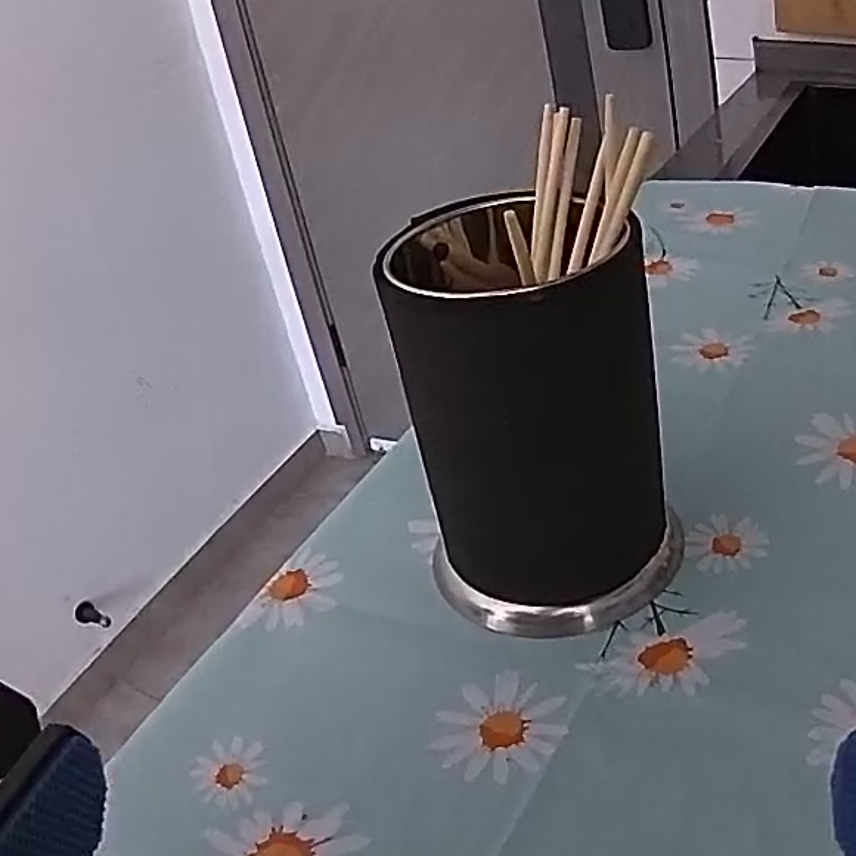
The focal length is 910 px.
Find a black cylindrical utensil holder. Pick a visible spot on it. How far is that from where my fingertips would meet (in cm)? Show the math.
Where the fingertips would meet: at (470, 737), depth ≈ 12.9 cm
Black cylindrical utensil holder: at (533, 402), depth ≈ 33.7 cm
Ahead = object depth − fingertip depth = 33.7 − 12.9 = 20.8 cm
Right of the fingertips ≈ 2.5 cm
Down from the fingertips ≈ -6.8 cm
Straight-line distance = √(ahead² + right² + down²) = √(20.8² + 2.5² + (-6.8)²) = 22.0 cm
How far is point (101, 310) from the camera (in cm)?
154.3
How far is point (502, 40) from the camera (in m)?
1.33
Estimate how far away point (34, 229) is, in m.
1.39
